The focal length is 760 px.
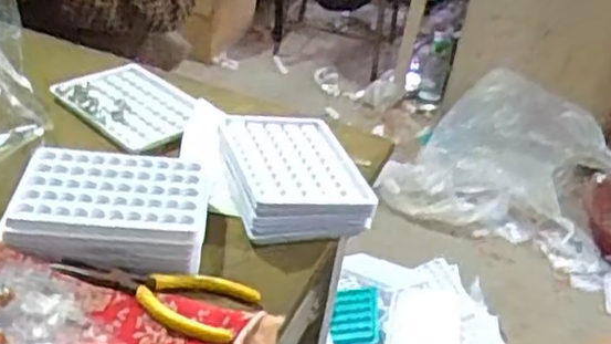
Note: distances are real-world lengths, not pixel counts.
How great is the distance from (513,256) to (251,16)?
1087 mm

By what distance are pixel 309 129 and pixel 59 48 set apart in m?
0.304

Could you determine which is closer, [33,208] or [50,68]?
[33,208]

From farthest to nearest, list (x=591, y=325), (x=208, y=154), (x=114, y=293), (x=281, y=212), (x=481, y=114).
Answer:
(x=481, y=114) > (x=591, y=325) > (x=208, y=154) > (x=281, y=212) > (x=114, y=293)

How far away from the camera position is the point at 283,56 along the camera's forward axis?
2.545m

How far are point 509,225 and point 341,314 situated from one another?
100.9cm

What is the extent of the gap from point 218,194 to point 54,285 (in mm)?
154

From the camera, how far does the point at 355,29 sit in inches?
111.13

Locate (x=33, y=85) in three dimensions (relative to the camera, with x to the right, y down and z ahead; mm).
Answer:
(-232, -73, 643)

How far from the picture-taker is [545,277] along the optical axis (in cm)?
176.9

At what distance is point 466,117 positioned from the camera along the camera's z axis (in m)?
2.052

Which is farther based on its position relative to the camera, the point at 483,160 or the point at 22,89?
the point at 483,160

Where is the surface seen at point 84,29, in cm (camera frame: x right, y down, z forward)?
(-29.0, -18.7, 99.2)

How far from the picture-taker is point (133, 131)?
0.633 metres

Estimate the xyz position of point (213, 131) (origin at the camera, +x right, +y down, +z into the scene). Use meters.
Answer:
(-0.072, -0.032, 0.597)

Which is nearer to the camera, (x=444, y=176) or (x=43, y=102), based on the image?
(x=43, y=102)

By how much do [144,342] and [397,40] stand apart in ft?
8.279

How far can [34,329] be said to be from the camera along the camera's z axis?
419 millimetres

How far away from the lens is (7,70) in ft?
2.019

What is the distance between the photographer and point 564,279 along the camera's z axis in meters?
1.747

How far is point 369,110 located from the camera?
2.456 meters

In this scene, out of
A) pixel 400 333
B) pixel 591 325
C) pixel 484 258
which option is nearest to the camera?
pixel 400 333

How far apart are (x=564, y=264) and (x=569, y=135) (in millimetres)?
383
